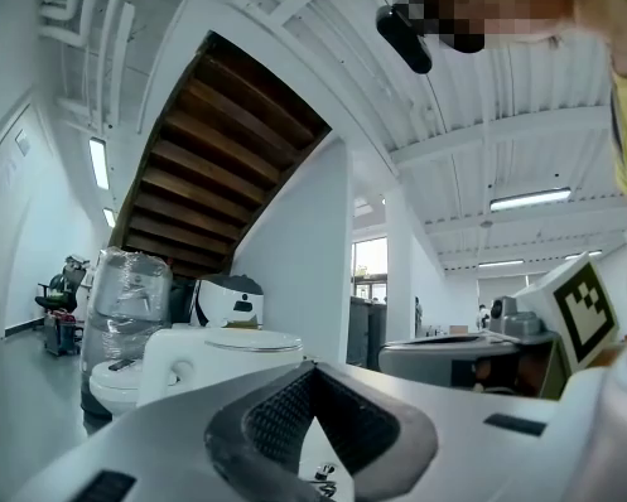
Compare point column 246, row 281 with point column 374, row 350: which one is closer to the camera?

point column 246, row 281

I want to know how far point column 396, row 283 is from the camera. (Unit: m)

1.91

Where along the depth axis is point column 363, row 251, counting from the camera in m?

3.92

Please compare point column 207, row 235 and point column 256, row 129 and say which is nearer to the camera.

point column 256, row 129

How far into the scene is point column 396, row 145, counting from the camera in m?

1.91

